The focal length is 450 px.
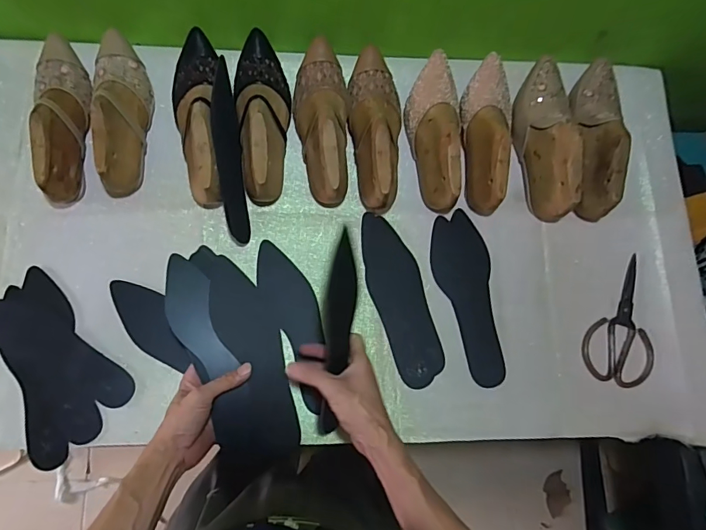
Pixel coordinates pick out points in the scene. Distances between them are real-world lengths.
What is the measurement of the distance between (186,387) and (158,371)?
0.338ft

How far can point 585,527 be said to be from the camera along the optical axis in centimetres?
148.5

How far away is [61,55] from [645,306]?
982 mm

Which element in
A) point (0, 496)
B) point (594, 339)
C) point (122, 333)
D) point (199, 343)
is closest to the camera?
point (199, 343)

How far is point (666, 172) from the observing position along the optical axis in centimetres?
81.4

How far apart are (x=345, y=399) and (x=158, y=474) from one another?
0.22m

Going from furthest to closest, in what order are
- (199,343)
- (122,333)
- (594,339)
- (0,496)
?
1. (0,496)
2. (594,339)
3. (122,333)
4. (199,343)

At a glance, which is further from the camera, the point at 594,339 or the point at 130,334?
the point at 594,339

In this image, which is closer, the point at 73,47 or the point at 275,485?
the point at 275,485

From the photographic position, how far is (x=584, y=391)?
72.3cm

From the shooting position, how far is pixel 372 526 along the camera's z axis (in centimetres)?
55.4

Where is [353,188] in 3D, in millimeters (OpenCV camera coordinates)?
(-1, -122, 723)

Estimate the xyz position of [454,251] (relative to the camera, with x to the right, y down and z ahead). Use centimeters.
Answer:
(16.1, -2.1, 73.6)

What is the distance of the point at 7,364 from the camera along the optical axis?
597mm

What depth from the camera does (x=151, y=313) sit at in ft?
2.10

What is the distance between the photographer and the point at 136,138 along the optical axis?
63.3cm

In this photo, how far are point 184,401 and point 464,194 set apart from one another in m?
0.52

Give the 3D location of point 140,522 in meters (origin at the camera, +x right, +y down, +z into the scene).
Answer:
(-0.210, 0.253, 0.432)

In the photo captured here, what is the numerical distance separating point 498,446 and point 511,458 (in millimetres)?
57

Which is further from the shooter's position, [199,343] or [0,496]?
[0,496]

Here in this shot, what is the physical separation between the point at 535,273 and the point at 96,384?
687mm

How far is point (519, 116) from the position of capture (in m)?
0.77

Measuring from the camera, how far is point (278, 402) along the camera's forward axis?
1.902 ft
